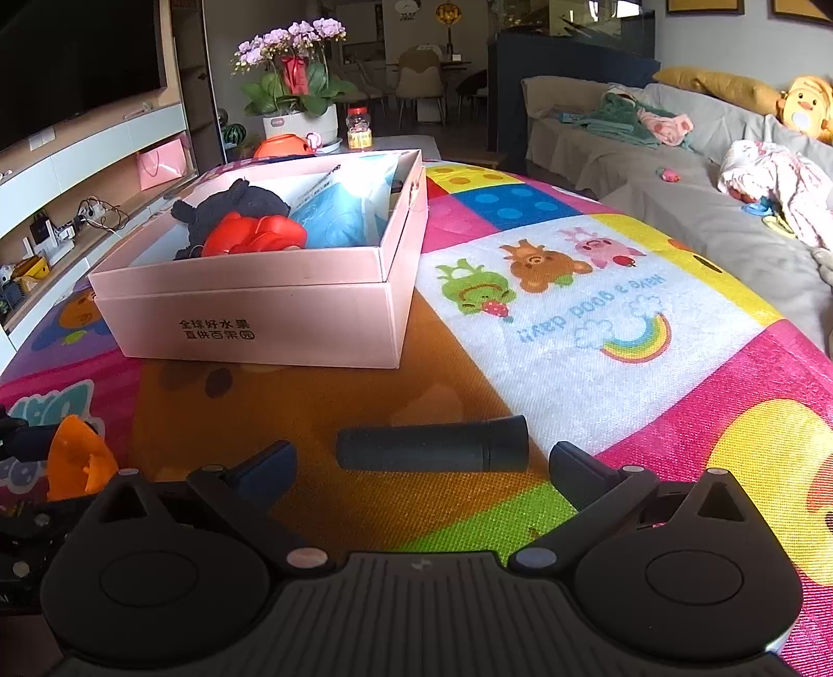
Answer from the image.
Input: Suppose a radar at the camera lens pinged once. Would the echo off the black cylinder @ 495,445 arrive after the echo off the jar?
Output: No.
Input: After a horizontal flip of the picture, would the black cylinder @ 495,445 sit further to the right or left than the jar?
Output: Left.
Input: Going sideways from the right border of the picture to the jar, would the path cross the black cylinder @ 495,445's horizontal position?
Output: Yes.
